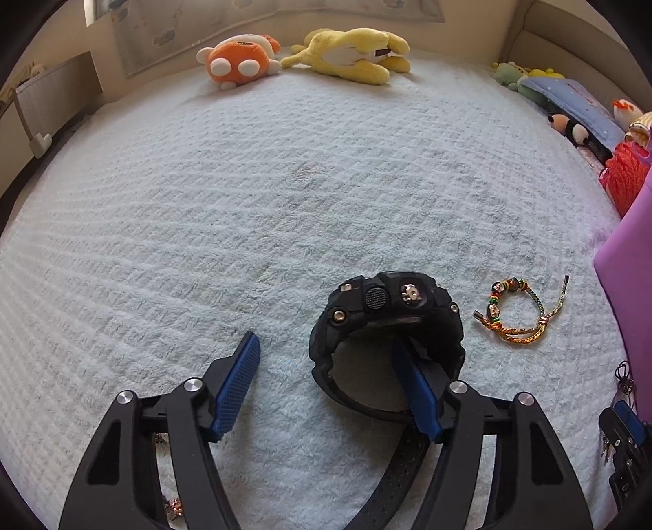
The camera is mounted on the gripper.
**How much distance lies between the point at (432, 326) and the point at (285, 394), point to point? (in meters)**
Around 0.071 m, point to point.

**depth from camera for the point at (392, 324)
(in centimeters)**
It's 8.7 cm away.

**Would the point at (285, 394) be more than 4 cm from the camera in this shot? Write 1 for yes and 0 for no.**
1

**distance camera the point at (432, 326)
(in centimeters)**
That's 8.8 cm.

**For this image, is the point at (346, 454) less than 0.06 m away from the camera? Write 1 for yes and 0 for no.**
0

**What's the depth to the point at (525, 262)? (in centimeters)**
Depth: 14.4 cm.

